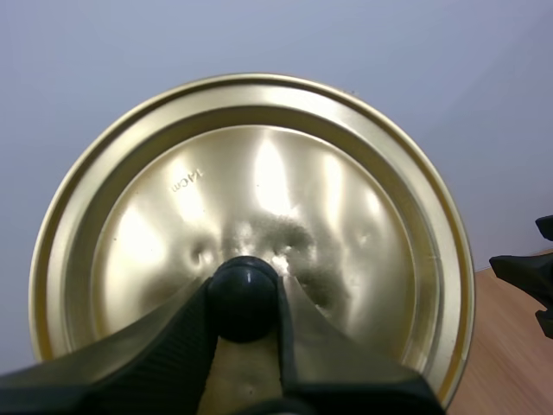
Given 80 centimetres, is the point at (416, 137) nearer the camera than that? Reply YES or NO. YES
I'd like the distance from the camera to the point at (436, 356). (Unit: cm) 12.9 centimetres
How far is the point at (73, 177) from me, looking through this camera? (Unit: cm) 13.5 centimetres
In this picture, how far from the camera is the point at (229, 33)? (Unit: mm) 331 millimetres
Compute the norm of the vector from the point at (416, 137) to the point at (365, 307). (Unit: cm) 36.6 centimetres
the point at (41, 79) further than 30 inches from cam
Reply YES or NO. NO
